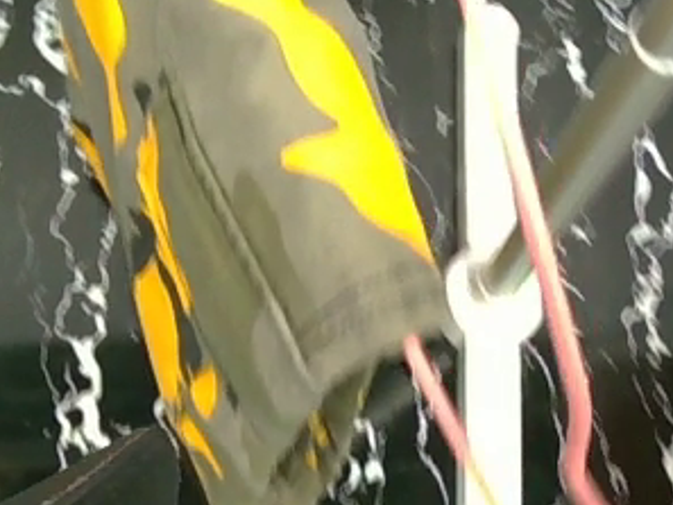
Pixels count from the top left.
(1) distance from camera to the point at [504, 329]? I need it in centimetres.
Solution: The point at [504, 329] sits about 47.0 centimetres away.
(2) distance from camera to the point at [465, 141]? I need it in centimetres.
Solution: The point at [465, 141] sits about 52.1 centimetres away.
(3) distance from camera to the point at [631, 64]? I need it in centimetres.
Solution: The point at [631, 64] sits about 27.0 centimetres away.
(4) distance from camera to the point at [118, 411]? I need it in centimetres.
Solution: The point at [118, 411] sits about 45.8 centimetres away.
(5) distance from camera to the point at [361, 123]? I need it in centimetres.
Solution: The point at [361, 123] sits about 24.8 centimetres away.
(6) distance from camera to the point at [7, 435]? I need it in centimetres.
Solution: The point at [7, 435] sits about 44.8 centimetres away.
